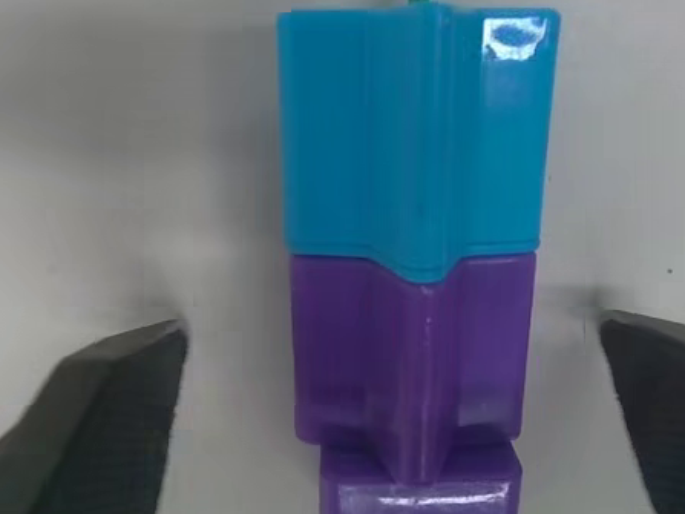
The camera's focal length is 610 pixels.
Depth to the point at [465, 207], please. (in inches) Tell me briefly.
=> 3.1 inches or so.
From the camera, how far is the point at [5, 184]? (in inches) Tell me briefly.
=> It's roughly 3.8 inches from the lens.
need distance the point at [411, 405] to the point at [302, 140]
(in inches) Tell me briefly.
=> ~1.5 inches
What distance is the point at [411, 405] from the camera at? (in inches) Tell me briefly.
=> About 3.1 inches.
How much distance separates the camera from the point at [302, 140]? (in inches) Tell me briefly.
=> About 3.0 inches from the camera.
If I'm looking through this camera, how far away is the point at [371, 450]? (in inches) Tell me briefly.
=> 3.5 inches from the camera.
